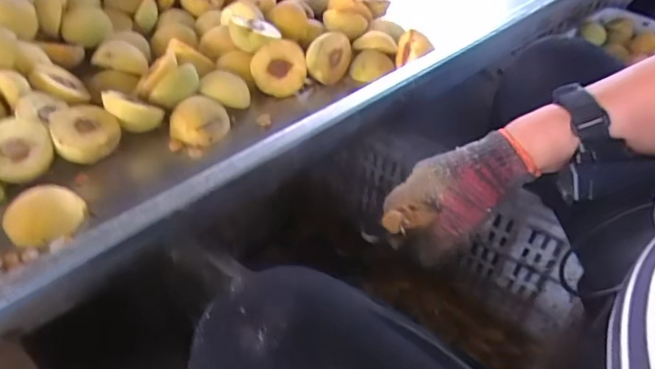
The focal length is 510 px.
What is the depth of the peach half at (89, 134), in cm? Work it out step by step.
Opposite edges: (49, 133), (122, 133)
Actual size ≈ 7.1 cm
Apparent size = 122 - 49 = 73 px
Distance = focal length × actual size / apparent size = 510 × 7.1 / 73 = 49.6 cm
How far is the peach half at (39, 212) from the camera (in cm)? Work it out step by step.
Opposite edges: (3, 214), (85, 214)
Actual size ≈ 7.1 cm
Apparent size = 85 - 3 = 82 px
Distance = focal length × actual size / apparent size = 510 × 7.1 / 82 = 44.2 cm
